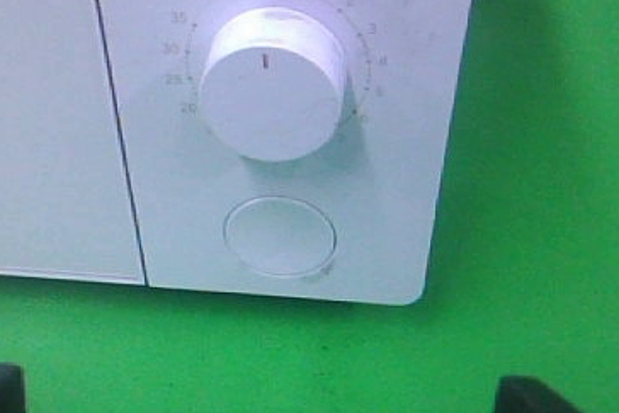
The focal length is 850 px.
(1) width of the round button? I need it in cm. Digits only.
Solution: 3.5
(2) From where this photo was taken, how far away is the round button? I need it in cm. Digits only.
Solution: 26.4
